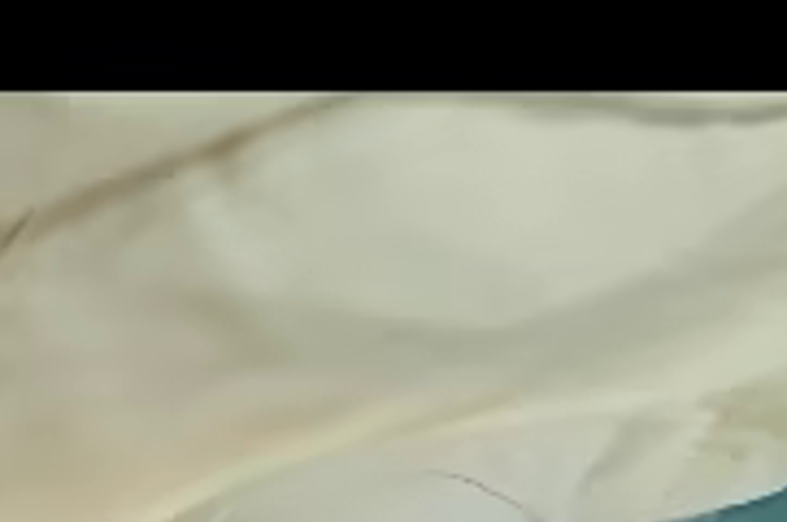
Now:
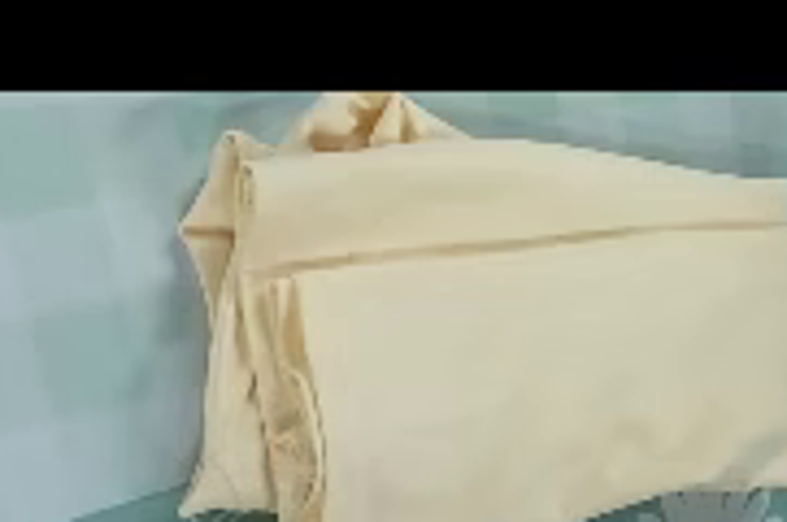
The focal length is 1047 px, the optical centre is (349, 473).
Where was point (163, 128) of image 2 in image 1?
out of view
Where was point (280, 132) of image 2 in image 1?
out of view
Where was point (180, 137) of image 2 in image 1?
out of view
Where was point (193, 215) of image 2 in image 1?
out of view
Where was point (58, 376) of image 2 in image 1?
out of view
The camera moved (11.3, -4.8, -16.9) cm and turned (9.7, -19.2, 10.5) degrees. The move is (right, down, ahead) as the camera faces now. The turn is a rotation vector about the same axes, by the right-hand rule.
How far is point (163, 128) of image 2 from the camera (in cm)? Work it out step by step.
In image 1: out of view, so can't triangulate
Depth by eye ≈ 41.7 cm
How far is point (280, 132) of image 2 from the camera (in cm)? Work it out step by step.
In image 1: out of view, so can't triangulate
Depth by eye ≈ 44.0 cm
